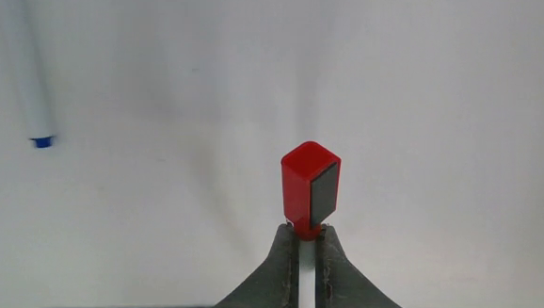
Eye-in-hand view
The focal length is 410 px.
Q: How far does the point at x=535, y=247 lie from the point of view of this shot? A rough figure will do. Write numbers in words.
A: Twenty centimetres.
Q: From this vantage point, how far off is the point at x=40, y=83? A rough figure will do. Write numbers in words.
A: Nineteen centimetres.
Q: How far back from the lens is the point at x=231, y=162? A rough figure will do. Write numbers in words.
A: Twenty centimetres.
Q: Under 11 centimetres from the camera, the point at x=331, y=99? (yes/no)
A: No.
